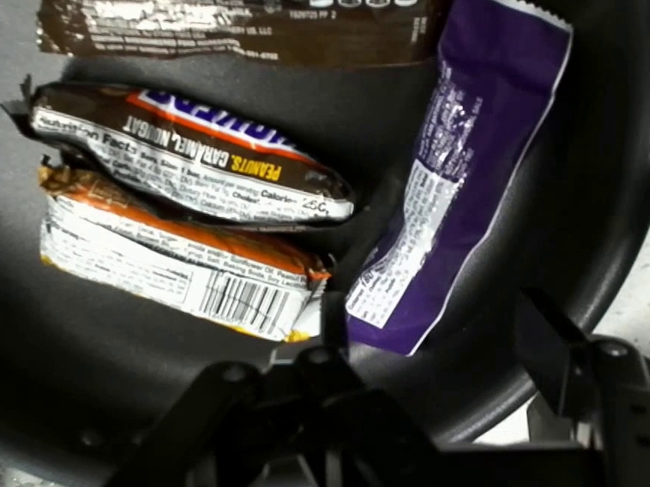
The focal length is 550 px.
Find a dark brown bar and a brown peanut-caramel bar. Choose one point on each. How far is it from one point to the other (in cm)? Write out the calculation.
Dark brown bar: pixel (245, 34), depth ≈ 16.4 cm
Brown peanut-caramel bar: pixel (199, 161), depth ≈ 19.9 cm
Difference across the image ≈ 3.9 cm
Depth difference = 19.9 − 16.4 = 3.5 cm
Distance = √(difference across the image² + depth difference²) = √(3.9² + 3.5²) = 5.2 cm
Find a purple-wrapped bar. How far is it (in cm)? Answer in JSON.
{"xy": [484, 150], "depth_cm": 17.9}
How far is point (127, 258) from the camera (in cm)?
20.5
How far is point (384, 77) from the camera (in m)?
0.198
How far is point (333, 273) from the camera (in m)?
0.238
